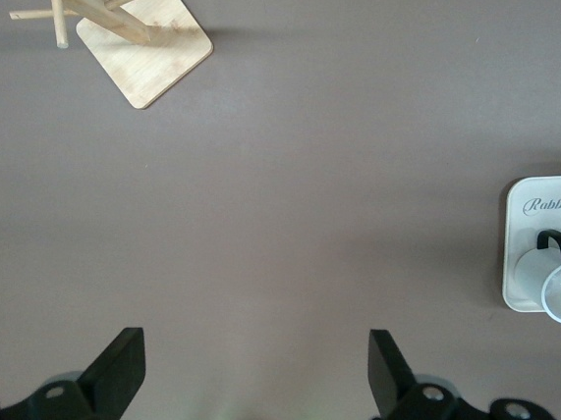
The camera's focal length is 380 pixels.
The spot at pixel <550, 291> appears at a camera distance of 58.3 cm.
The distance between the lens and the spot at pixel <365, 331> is 64.8 cm.
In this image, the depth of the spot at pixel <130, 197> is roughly 63.3 cm.
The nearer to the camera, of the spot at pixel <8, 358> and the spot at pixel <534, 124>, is the spot at pixel <534, 124>.
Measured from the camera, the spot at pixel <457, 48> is 55.8 cm away.
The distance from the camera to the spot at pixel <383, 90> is 57.6 cm.
